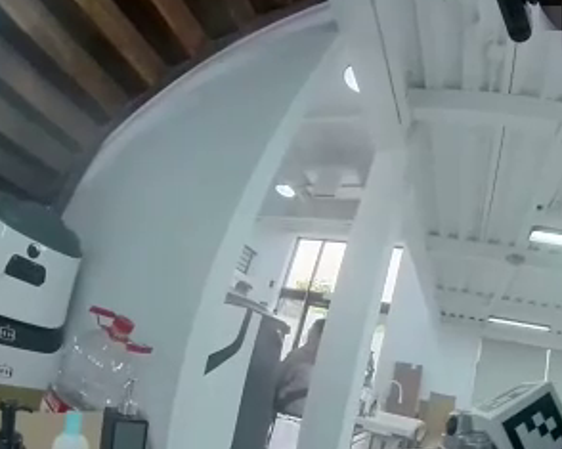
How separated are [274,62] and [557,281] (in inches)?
137.91

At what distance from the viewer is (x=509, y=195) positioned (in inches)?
82.62

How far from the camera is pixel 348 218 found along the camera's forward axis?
11.038 feet

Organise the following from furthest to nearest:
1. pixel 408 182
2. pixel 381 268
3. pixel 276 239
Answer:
pixel 276 239, pixel 408 182, pixel 381 268

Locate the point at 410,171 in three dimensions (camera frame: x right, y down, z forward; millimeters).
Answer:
(906, -434, 2036)

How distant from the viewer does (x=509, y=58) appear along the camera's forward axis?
50.68 inches

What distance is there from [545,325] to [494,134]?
8.491ft

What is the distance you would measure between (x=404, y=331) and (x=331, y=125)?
2793 mm

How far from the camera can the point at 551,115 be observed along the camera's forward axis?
1.233 m

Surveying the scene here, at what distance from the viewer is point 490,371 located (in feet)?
8.918

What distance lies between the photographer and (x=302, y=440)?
1.324 m

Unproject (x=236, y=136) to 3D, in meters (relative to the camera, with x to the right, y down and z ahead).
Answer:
(-0.193, -0.362, 1.304)

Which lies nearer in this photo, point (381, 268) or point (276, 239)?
point (381, 268)

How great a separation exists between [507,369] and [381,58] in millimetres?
3786

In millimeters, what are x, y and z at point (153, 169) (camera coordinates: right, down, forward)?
(-630, -283, 1556)

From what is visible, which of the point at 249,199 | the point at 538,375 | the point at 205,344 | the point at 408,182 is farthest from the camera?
the point at 538,375

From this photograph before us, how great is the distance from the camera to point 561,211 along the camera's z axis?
184.3 cm

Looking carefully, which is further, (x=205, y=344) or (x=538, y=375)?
(x=538, y=375)

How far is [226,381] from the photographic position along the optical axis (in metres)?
1.262

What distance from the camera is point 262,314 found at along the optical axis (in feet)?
4.899

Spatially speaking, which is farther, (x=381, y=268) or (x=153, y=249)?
(x=381, y=268)

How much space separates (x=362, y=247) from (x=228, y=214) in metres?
0.958

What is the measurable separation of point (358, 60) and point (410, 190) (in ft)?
3.451
